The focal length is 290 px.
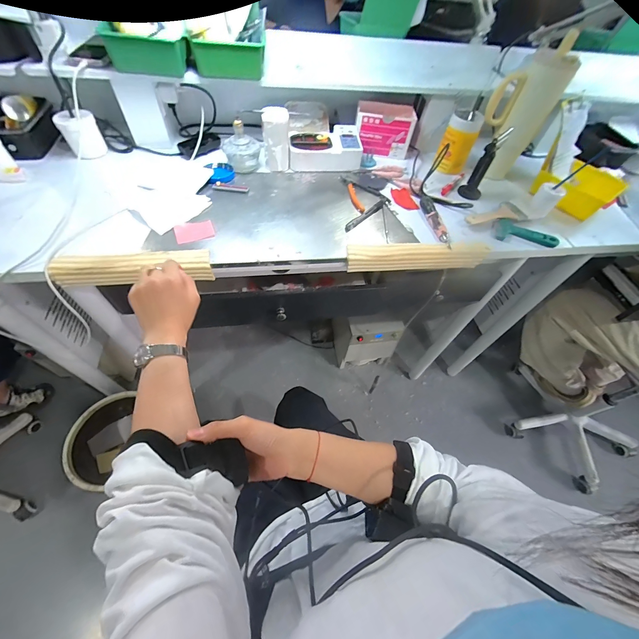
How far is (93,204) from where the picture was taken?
1.990 ft

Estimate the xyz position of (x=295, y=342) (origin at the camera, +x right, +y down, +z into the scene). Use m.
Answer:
(-0.114, 0.108, 1.350)

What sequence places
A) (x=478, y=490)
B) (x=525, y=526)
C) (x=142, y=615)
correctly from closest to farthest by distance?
(x=142, y=615) < (x=525, y=526) < (x=478, y=490)

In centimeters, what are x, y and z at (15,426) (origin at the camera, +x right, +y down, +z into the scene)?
(-106.2, 37.4, 100.1)

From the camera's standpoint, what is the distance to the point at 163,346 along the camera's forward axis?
1.199 ft

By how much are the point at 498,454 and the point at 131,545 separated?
134.3 cm

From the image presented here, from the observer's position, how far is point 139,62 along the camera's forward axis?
60.2 centimetres

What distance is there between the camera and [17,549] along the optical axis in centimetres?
100.9

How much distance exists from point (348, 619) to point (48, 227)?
2.520ft

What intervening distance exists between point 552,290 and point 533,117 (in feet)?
1.640

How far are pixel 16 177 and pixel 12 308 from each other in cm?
28.7

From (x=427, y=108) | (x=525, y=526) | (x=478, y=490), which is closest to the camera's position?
(x=525, y=526)

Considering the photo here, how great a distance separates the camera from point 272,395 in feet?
4.120

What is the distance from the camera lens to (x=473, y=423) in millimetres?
1219

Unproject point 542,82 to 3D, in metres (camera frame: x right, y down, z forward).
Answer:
(0.469, -0.499, 0.602)

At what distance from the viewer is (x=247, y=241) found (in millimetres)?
583

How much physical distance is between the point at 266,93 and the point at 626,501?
7.048 feet

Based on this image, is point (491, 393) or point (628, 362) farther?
point (491, 393)

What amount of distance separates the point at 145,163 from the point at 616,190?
111.0 cm

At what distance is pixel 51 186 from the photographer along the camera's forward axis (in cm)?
62.8

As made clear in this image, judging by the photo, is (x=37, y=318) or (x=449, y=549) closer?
(x=449, y=549)

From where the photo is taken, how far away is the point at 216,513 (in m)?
0.284

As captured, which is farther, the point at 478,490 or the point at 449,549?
the point at 478,490
